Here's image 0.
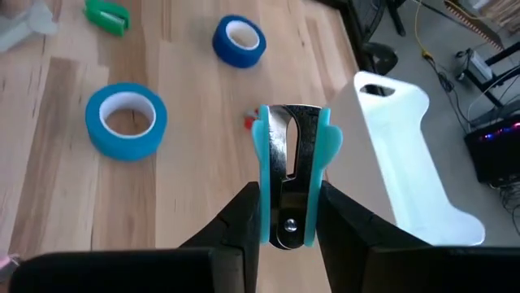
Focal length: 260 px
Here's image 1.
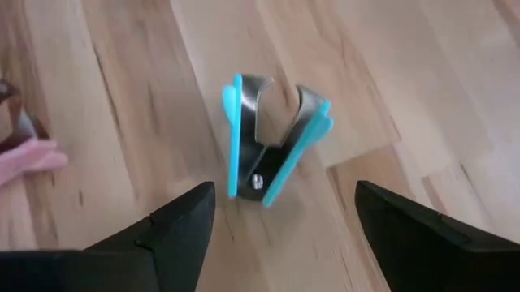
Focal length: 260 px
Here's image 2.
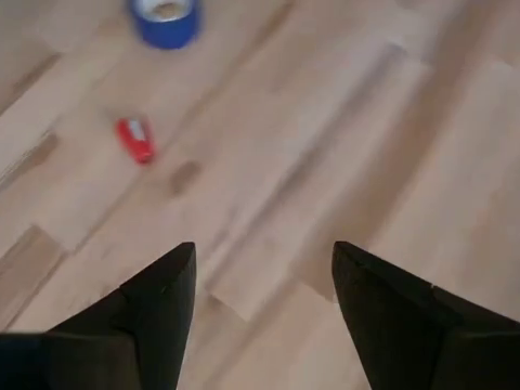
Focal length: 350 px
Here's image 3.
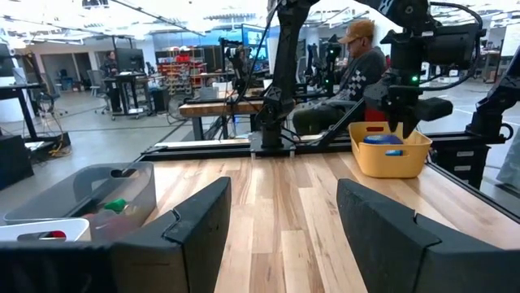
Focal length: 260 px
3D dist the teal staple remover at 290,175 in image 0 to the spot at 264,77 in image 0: 260mm
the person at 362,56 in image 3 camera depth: 1639mm
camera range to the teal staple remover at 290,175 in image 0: 97mm
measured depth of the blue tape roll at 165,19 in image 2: 304mm
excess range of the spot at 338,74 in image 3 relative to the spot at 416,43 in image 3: 1417mm
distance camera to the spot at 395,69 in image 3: 511mm
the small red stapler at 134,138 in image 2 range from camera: 270mm
